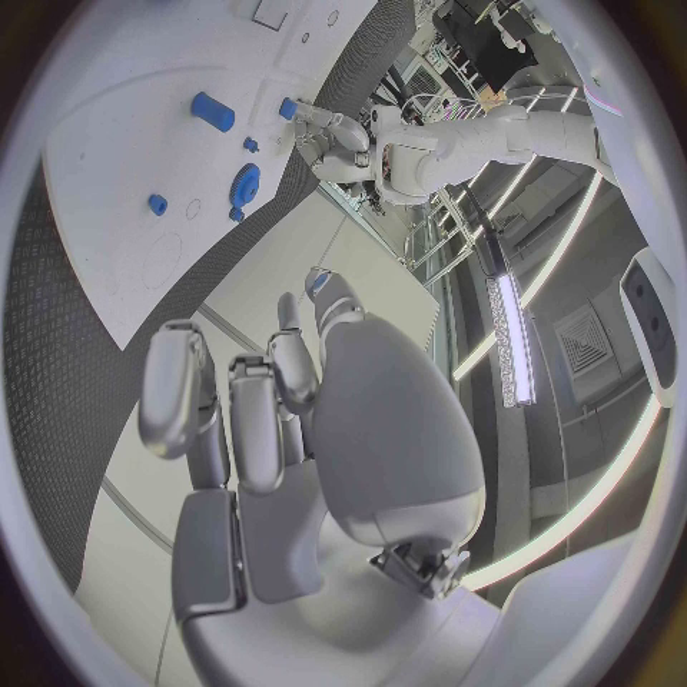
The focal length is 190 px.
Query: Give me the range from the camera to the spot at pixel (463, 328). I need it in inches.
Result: 82.9 in
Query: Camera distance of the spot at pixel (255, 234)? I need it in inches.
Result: 17.9 in
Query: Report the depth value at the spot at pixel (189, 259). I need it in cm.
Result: 23.6 cm
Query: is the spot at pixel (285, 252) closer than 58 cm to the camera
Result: no
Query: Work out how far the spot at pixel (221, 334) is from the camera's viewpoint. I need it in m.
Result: 0.868 m
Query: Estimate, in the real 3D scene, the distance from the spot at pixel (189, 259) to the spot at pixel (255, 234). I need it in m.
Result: 0.255 m
